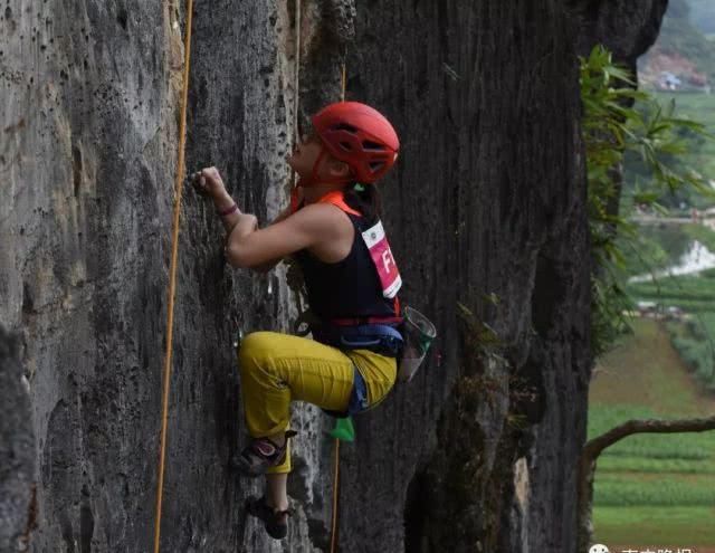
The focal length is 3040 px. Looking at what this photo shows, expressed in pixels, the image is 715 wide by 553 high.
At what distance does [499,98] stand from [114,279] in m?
10.1

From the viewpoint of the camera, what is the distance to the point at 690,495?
56531 mm

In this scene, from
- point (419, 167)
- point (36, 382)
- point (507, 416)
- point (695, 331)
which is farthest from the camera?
point (695, 331)

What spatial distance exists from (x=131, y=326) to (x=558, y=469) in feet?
43.2

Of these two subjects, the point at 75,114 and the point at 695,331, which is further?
the point at 695,331

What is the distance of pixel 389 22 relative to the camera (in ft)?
47.8

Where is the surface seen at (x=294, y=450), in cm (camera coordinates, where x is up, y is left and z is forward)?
(-67, 24, 1173)

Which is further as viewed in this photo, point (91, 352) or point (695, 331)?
point (695, 331)

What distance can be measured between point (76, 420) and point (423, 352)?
7.80 feet

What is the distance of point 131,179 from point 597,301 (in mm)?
16259

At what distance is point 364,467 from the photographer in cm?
1455

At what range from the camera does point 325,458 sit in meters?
12.8

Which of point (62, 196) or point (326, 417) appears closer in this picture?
point (62, 196)

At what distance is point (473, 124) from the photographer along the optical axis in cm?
1689

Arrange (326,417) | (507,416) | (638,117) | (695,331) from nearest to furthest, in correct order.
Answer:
1. (326,417)
2. (507,416)
3. (638,117)
4. (695,331)

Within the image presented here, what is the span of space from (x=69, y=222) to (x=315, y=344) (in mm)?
1941

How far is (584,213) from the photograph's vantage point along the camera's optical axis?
21469mm

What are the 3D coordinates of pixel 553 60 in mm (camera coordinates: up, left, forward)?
(1367, -1243, 19250)

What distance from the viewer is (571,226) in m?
20.6

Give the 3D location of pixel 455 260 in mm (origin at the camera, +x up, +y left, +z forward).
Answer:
(85, -529, 16422)

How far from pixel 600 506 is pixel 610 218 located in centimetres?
3280

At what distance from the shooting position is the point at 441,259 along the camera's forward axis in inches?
630

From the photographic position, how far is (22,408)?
4559mm
